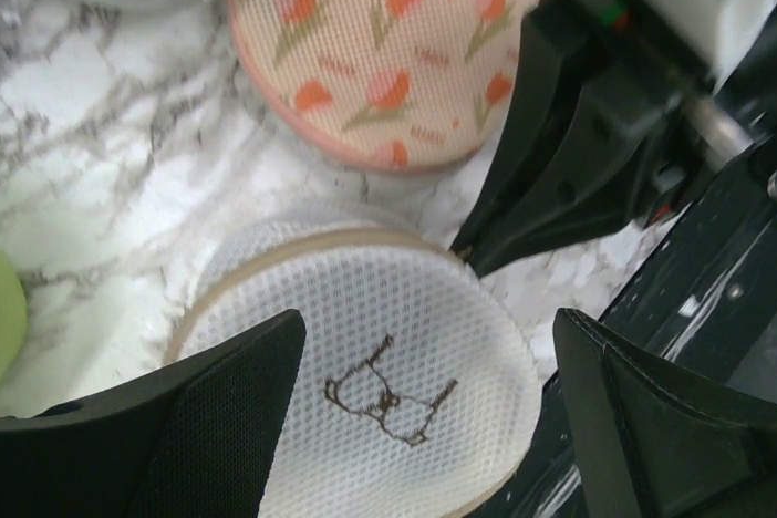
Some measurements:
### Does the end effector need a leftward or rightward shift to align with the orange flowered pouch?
left

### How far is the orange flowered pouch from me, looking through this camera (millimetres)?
277

